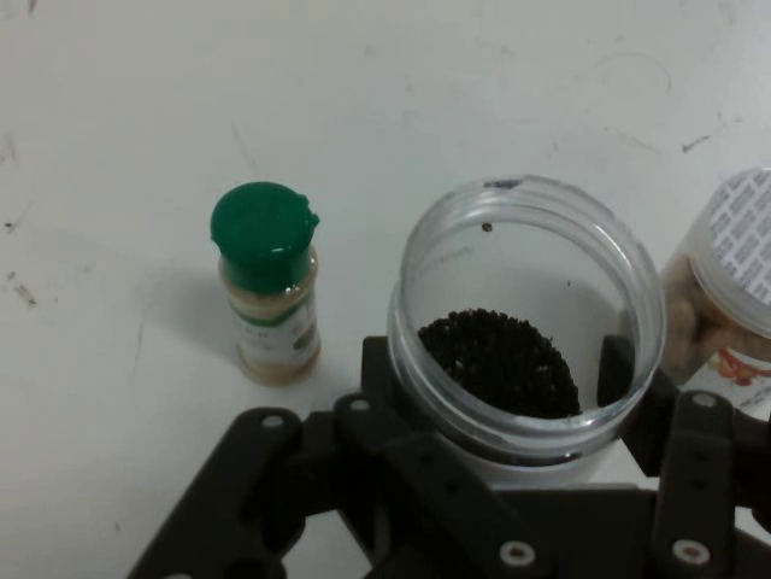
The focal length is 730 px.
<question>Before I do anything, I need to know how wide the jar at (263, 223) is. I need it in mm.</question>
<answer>Roughly 35 mm.</answer>
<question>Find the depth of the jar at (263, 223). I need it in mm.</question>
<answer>Maybe 258 mm.</answer>
